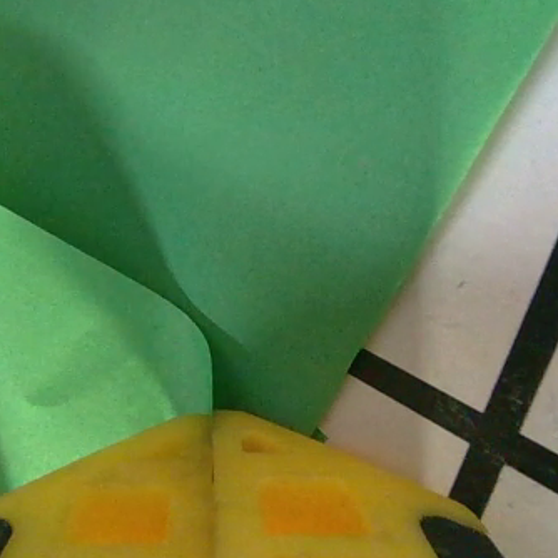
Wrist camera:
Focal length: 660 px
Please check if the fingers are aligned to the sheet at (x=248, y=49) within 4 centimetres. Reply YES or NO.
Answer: NO
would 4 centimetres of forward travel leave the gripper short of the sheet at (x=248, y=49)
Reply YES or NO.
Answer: NO
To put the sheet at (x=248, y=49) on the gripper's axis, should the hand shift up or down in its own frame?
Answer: up
